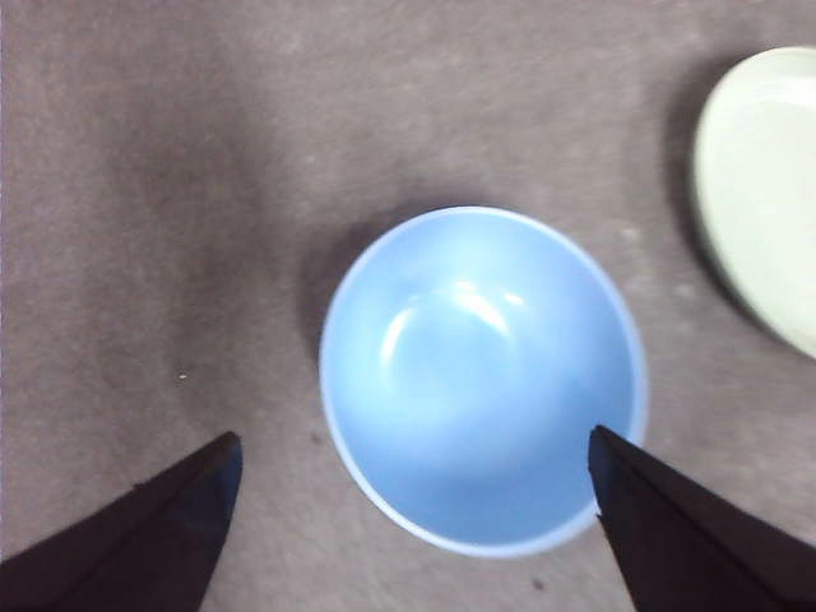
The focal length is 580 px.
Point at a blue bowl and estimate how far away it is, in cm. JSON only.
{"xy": [480, 344], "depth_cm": 27.9}
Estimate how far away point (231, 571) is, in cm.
24.3
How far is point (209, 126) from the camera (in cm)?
27.8
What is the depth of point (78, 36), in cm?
27.2
